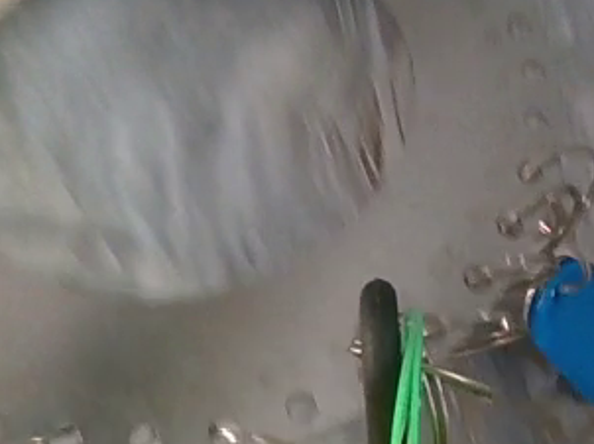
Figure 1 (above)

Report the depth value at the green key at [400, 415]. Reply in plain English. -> The scene depth at the green key at [400, 415] is 7.5 cm.
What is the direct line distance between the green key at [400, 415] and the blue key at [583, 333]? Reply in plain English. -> The distance separating the green key at [400, 415] and the blue key at [583, 333] is roughly 11.4 cm.
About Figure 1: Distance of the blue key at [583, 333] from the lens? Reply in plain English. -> By my estimate, the blue key at [583, 333] is 17.3 cm from the camera.
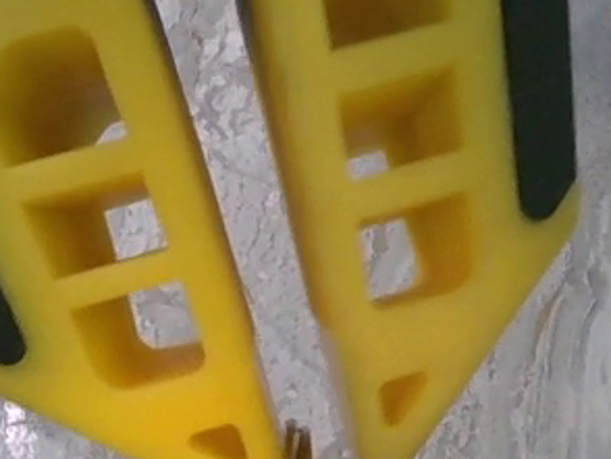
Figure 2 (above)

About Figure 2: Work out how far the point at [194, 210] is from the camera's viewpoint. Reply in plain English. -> Measured from the camera, the point at [194, 210] is 7.3 cm away.
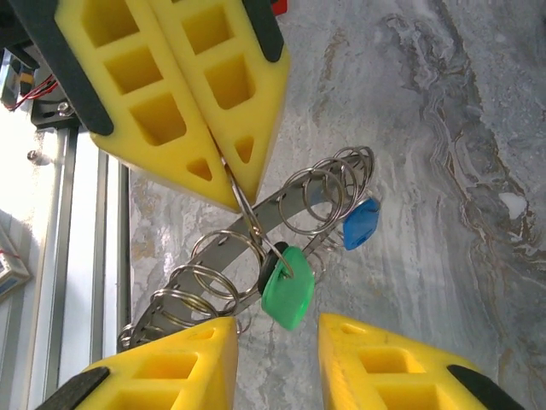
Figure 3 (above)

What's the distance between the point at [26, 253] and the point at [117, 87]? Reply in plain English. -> A straight line from the point at [26, 253] to the point at [117, 87] would be 24.5 cm long.
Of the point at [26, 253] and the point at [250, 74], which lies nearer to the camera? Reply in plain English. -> Of the point at [26, 253] and the point at [250, 74], the lower depth value goes to the point at [250, 74].
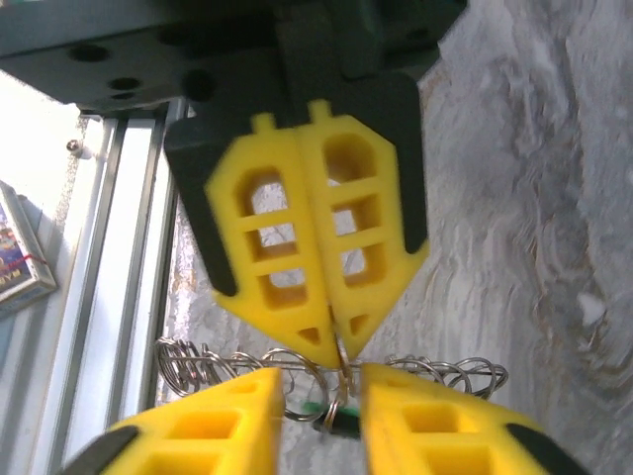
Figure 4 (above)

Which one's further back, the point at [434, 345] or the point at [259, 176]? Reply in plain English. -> For the point at [434, 345] versus the point at [259, 176], the deeper object is the point at [434, 345].
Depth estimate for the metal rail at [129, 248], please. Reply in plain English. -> The camera sees the metal rail at [129, 248] at a depth of 27.1 cm.
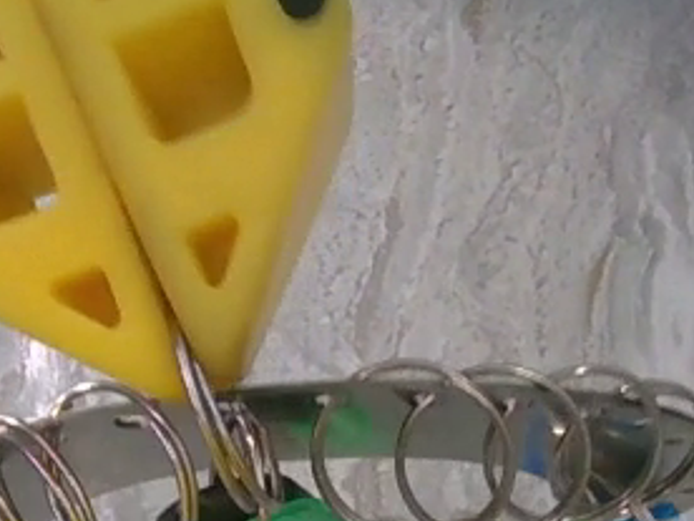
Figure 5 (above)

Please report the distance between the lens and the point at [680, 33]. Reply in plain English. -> From where the picture was taken, the point at [680, 33] is about 28.9 cm away.
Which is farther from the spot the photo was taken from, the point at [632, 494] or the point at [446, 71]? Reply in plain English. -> Measured from the camera, the farther of the point at [632, 494] and the point at [446, 71] is the point at [446, 71].
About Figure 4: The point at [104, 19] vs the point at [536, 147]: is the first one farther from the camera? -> Nope
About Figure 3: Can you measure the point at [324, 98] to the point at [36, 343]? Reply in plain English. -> Taking depth into account, the point at [324, 98] and the point at [36, 343] are 29.4 cm apart.
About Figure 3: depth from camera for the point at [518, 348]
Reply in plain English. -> The depth of the point at [518, 348] is 20.9 cm.
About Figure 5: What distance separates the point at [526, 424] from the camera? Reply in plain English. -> The distance between the camera and the point at [526, 424] comes out to 12.1 cm.
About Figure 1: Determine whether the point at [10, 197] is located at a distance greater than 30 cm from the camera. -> Nope
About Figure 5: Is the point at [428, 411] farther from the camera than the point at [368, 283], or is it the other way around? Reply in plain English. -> Checking the point at [428, 411] against the point at [368, 283], the farther from the camera turns out to be the point at [368, 283].
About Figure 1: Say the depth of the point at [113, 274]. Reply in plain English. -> The depth of the point at [113, 274] is 16.6 cm.
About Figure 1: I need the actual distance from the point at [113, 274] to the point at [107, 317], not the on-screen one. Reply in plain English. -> The point at [107, 317] lies at a distance from the point at [113, 274] of about 0.9 cm.
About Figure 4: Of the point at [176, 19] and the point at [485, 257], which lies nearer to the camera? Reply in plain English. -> Of the point at [176, 19] and the point at [485, 257], the shallower in depth is the point at [176, 19].
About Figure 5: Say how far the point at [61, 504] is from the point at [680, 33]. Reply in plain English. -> The Euclidean distance from the point at [61, 504] to the point at [680, 33] measures 23.8 cm.
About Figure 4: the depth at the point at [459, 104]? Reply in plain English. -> Along the camera's viewing axis, the point at [459, 104] is 32.3 cm out.
